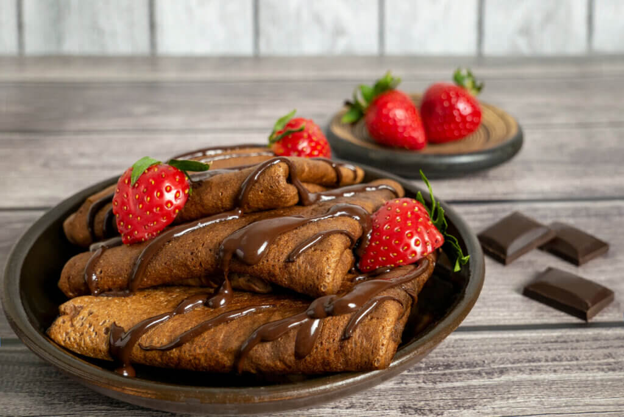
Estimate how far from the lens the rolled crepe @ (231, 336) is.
36.4 cm
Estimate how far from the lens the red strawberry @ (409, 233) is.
39.9 cm
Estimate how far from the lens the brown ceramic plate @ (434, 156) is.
54.4 cm
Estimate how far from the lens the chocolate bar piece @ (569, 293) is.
43.3 cm
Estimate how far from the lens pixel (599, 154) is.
60.0 cm
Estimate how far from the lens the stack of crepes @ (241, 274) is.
39.0 cm
